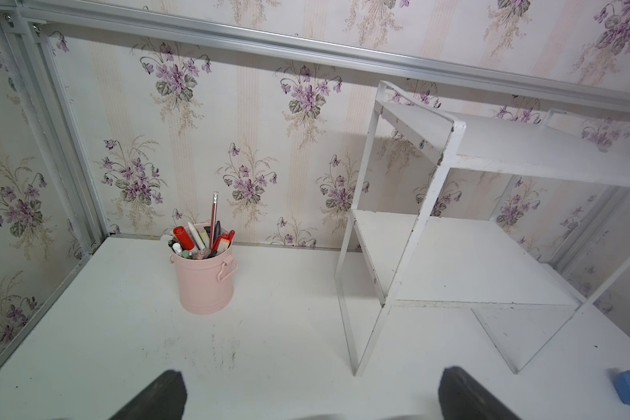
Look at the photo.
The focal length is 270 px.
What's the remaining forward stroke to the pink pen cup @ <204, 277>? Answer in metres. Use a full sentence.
Ignoring sideways offset, the pink pen cup @ <204, 277> is ahead of the fingertips along the approach axis by 0.281 m.
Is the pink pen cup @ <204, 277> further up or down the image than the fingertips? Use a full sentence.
The pink pen cup @ <204, 277> is further up in the image.
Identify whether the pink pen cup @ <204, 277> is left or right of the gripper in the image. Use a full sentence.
Relative to the gripper, the pink pen cup @ <204, 277> is on the left.
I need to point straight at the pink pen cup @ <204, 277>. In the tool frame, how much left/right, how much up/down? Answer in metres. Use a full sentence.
To center the pink pen cup @ <204, 277> on the tool axis, the gripper moves 0.173 m left and 0.166 m down.
